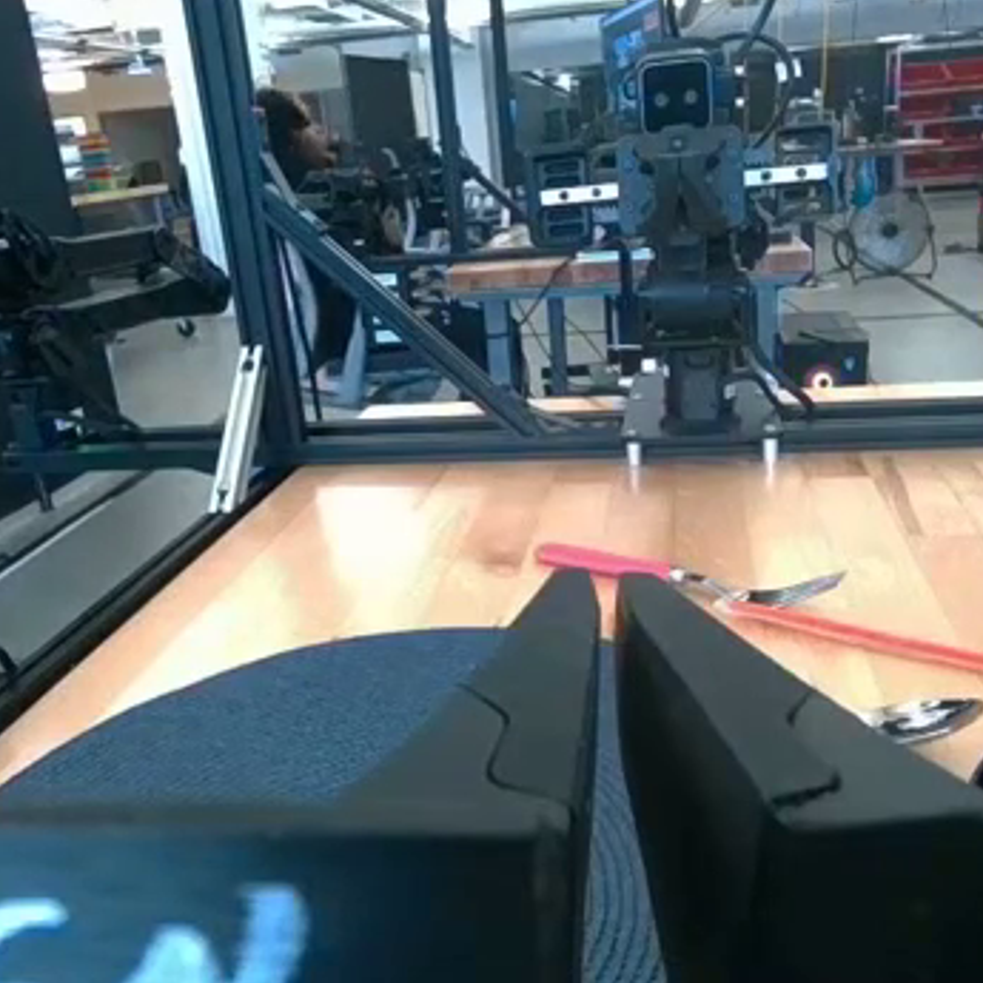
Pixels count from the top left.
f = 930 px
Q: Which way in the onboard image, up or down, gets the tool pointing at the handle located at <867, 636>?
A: down
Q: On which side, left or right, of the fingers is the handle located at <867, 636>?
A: right
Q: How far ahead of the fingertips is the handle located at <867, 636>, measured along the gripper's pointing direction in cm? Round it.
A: 34
